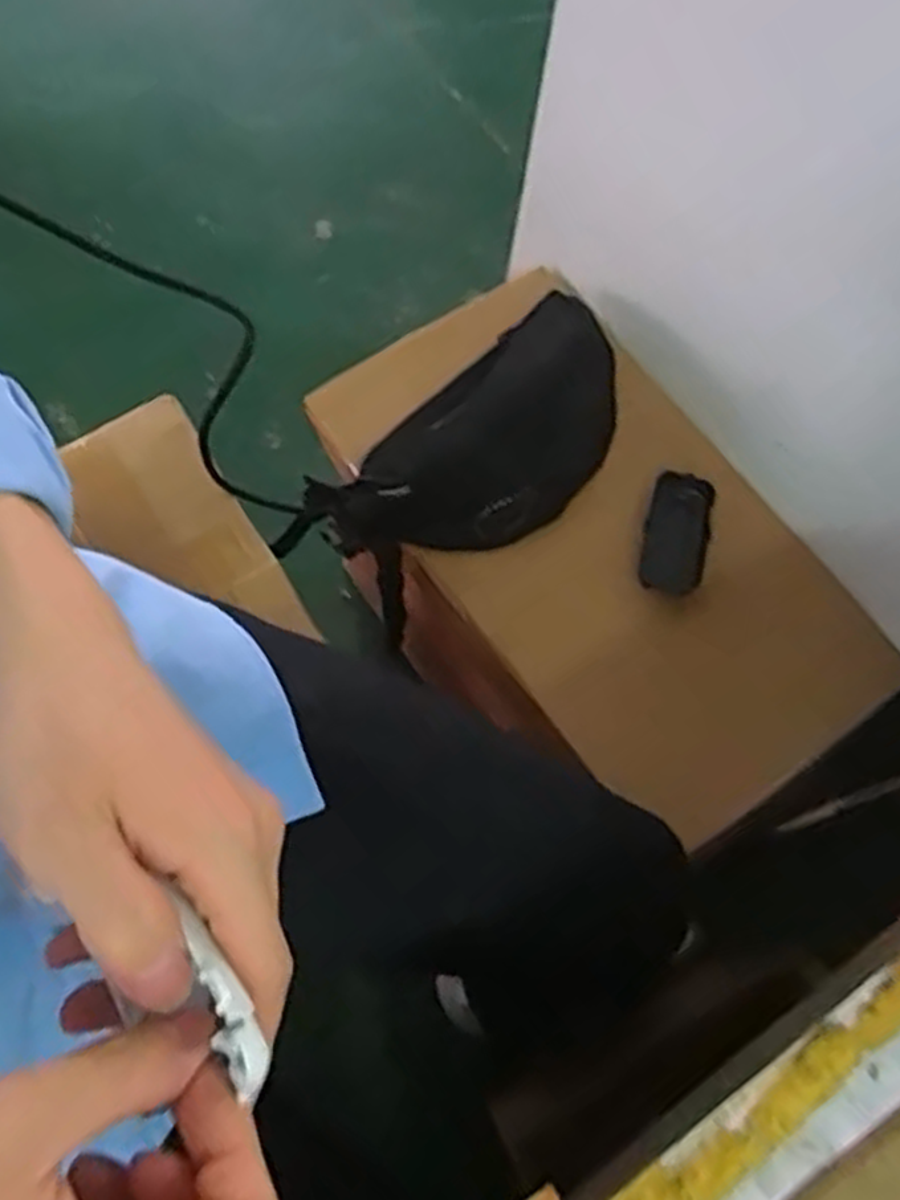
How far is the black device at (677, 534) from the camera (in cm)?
81.2
